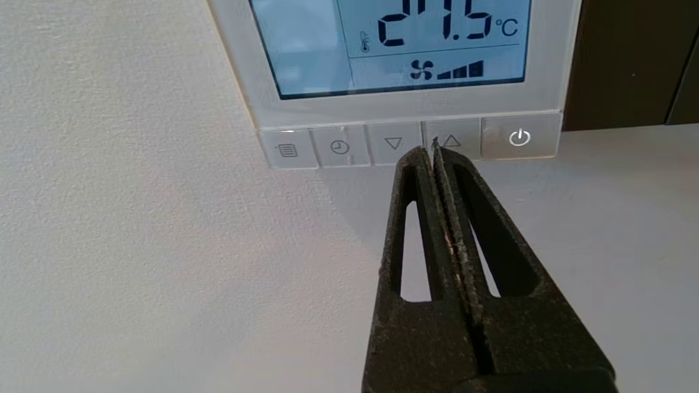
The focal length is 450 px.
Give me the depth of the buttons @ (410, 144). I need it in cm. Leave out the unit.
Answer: 12.4
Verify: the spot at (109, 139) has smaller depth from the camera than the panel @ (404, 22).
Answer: nope
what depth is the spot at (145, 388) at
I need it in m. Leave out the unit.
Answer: 0.294
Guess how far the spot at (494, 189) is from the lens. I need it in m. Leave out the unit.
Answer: 0.152
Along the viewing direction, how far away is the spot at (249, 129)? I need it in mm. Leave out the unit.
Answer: 147
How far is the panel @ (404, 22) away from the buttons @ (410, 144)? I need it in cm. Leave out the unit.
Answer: 3.4
